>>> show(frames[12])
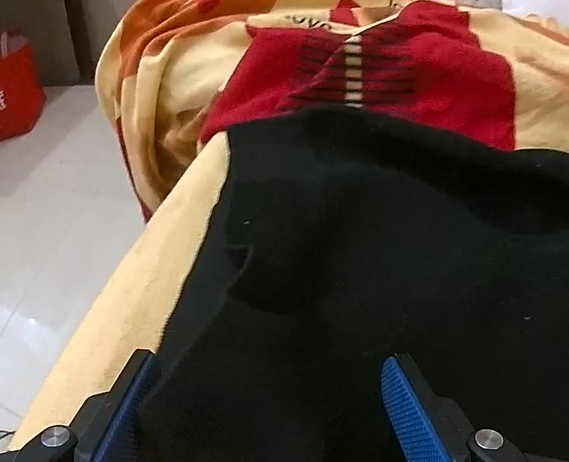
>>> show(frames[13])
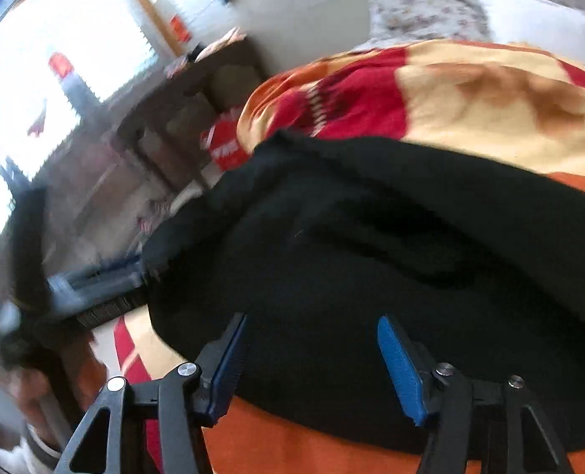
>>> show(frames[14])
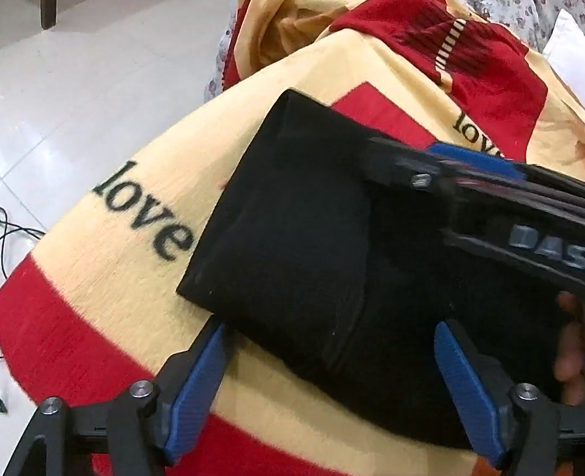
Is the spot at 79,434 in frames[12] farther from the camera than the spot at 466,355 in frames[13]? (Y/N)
N
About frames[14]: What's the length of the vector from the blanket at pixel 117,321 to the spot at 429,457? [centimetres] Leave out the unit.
14.4
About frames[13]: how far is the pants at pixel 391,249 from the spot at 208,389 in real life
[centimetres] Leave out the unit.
11.9
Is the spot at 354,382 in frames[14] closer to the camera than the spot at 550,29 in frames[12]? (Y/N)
Y
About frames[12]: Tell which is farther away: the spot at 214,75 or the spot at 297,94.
spot at 214,75
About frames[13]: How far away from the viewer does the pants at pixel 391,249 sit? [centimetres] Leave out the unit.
14.1
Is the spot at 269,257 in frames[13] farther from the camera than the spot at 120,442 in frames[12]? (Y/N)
Y
